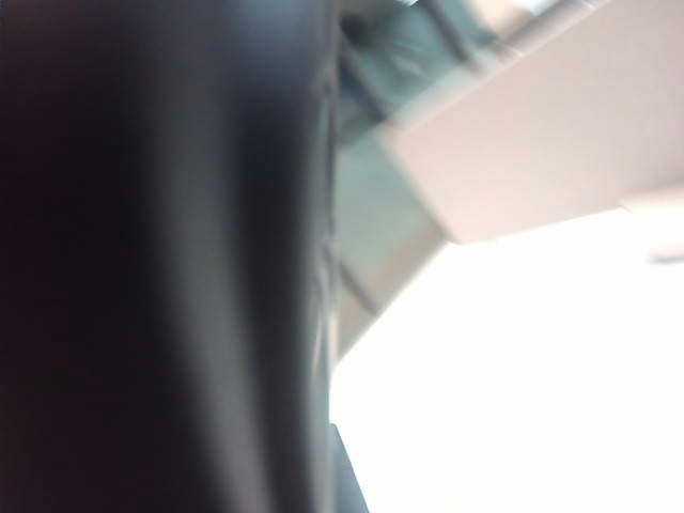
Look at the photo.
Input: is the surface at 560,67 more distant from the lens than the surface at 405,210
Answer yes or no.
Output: No.
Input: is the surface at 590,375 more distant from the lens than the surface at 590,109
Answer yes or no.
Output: No.
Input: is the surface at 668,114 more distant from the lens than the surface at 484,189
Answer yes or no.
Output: No.
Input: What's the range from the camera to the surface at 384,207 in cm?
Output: 345.7
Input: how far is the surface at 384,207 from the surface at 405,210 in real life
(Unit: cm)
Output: 16.9
